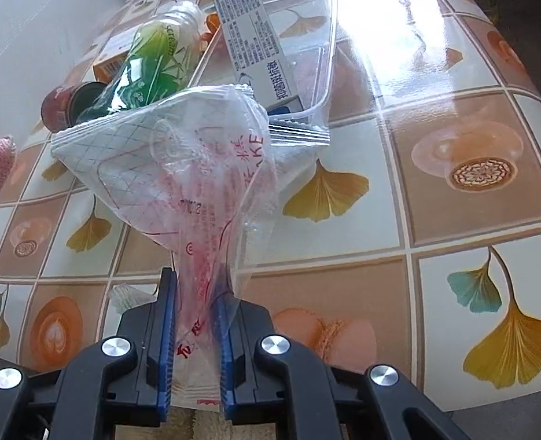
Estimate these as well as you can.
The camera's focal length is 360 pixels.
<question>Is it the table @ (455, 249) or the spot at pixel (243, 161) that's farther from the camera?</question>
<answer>table @ (455, 249)</answer>
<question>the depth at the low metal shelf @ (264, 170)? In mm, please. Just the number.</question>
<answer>Not in the image</answer>
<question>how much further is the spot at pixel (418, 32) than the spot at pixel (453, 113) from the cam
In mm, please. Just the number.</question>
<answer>49</answer>
